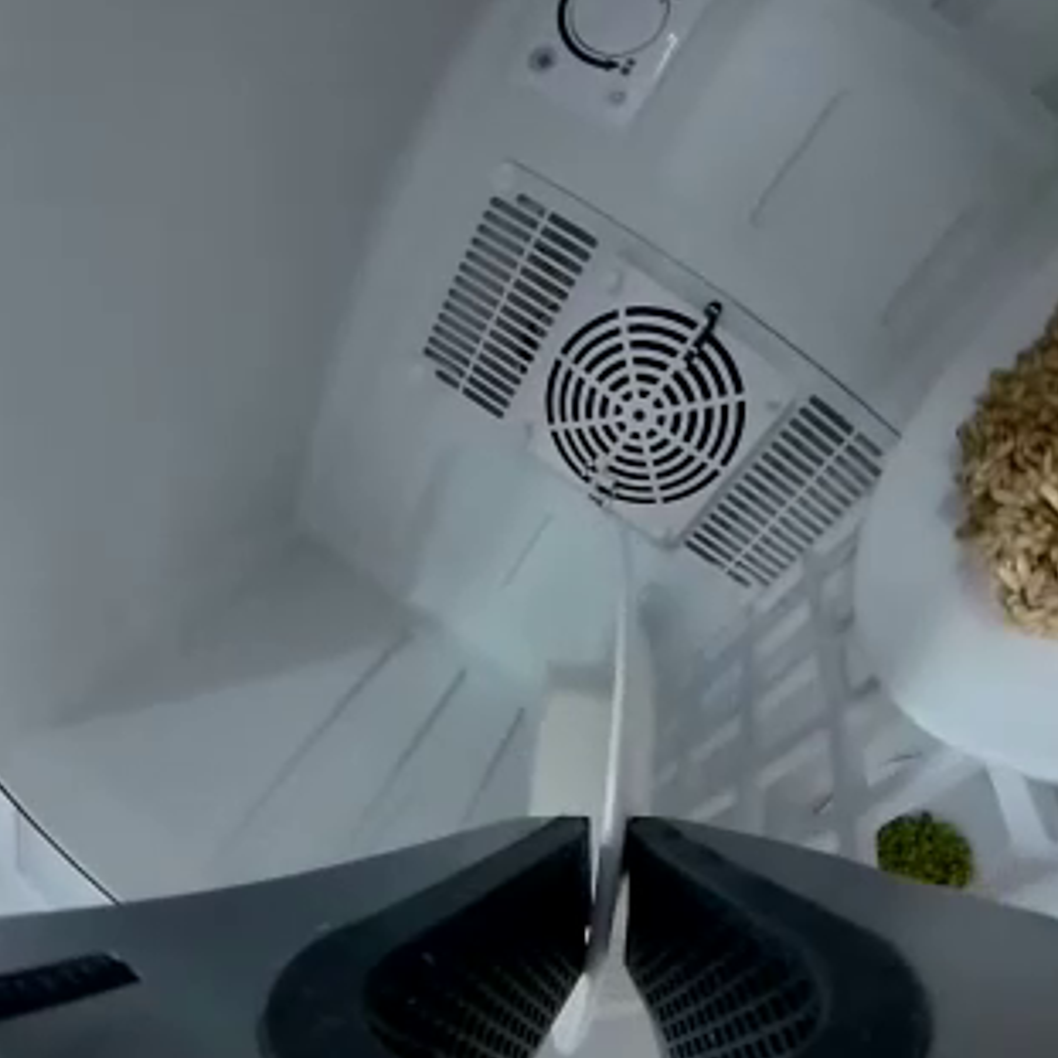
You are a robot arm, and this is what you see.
* **sensor-to-fan grille near <644, 399> distance (mm):** 194
* **width of the fan grille near <644, 399> (mm):** 80
